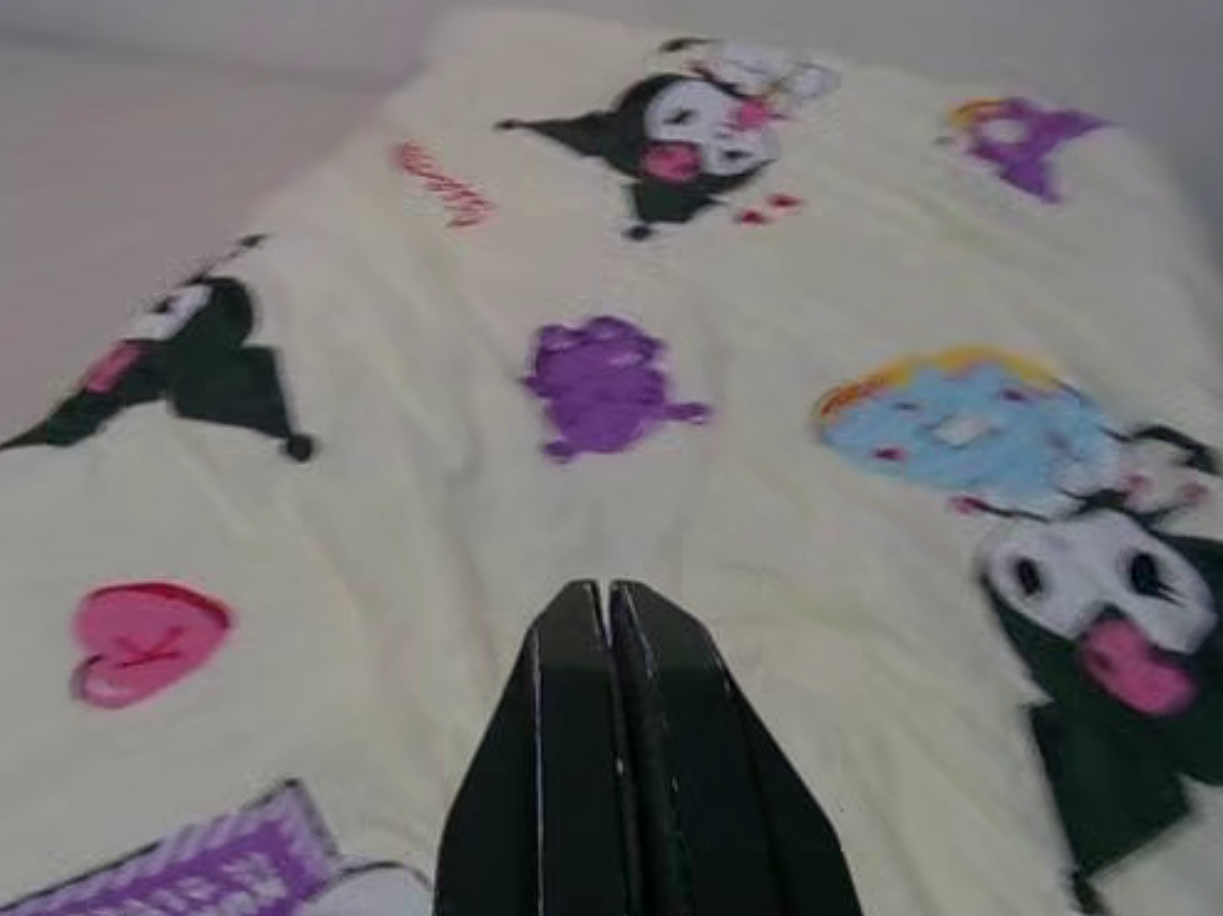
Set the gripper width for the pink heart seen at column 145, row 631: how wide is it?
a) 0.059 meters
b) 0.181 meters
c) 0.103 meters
a) 0.059 meters
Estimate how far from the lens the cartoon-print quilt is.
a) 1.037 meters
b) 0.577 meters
b) 0.577 meters
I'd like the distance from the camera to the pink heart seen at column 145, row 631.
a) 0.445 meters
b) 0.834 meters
a) 0.445 meters
